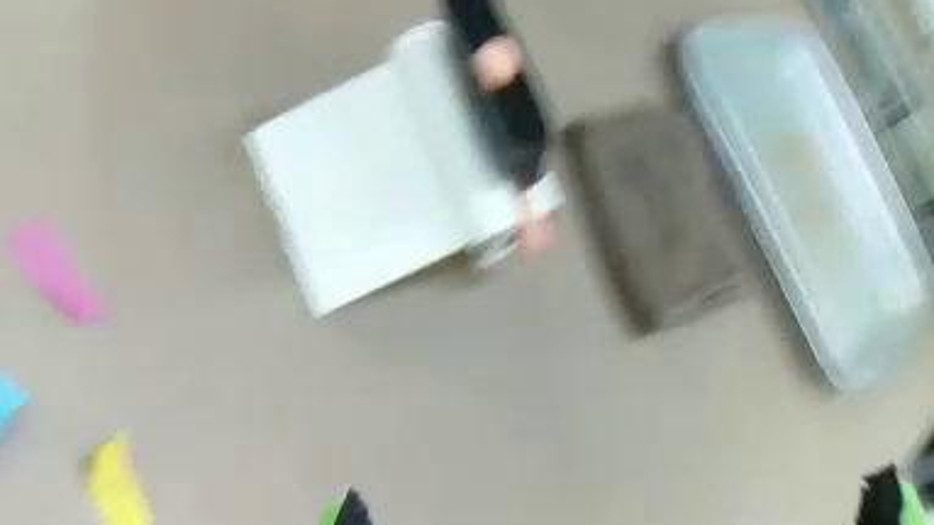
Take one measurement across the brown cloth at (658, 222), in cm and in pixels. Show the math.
True span ≈ 16.7 cm
Edge pixels: (622, 111), (690, 317)
Apparent span = √((690 - 622)² + (317 - 111)²) = 217 px
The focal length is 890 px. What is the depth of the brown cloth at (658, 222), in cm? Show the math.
Distance = focal length × true span / apparent span = 890 × 16.7 / 217 = 68.5 cm
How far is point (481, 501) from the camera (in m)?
0.460
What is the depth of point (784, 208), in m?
0.830
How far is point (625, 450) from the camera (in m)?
0.553
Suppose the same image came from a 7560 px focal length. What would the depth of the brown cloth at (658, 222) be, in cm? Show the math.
Distance = focal length × true span / apparent span = 7560 × 16.7 / 217 = 581.8 cm
